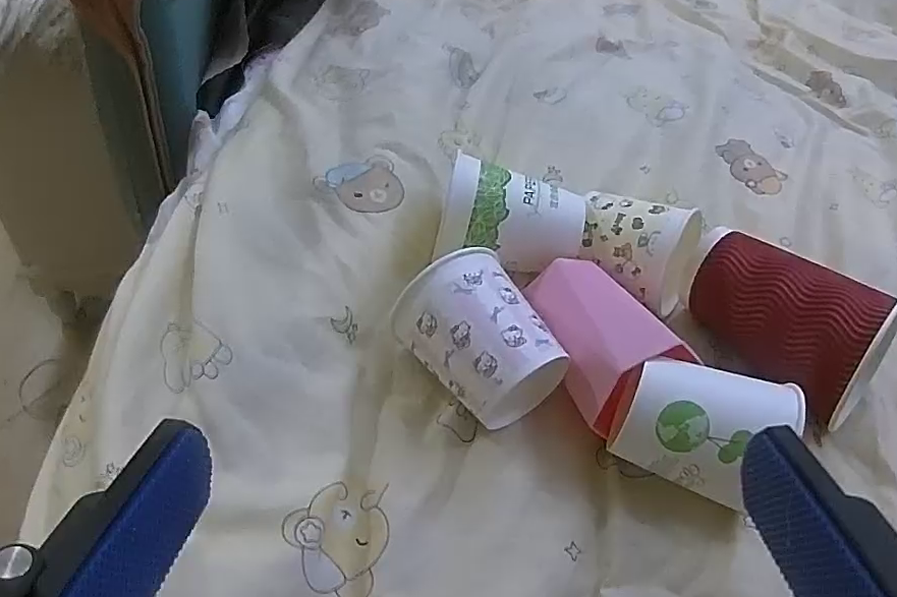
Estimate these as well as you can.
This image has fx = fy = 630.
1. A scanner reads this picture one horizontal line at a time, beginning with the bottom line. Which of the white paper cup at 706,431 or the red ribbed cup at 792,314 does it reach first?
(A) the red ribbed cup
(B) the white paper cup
B
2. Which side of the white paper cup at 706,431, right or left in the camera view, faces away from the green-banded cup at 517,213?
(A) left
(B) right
B
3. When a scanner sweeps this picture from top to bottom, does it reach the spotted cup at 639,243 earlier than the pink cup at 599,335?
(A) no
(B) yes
B
